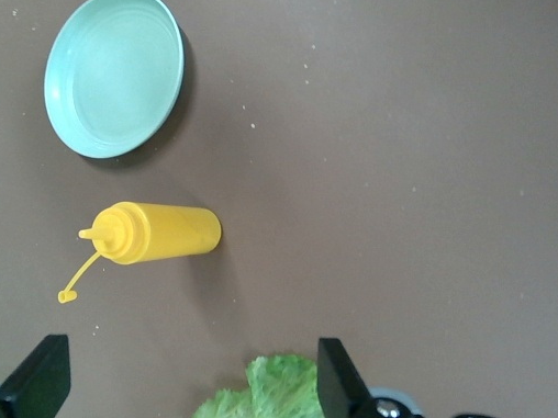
Q: Poking the yellow squeeze bottle seen at <129, 234> so it drifts away from the lettuce: left or right side, as the camera sees it?
A: right
Q: To stop the lettuce from being pushed sideways into the yellow squeeze bottle seen at <129, 234>, which side of the lettuce should a stopper go on, right or left, as the camera sees it?
A: left
Q: Scanning the photo bottom row first and moving up, which gets encountered later, the lettuce or the yellow squeeze bottle seen at <129, 234>?
A: the yellow squeeze bottle
Q: Which way, right or left, is the correct direction to pan the camera to centre the mint-green plate seen at <114, 72>?
A: left
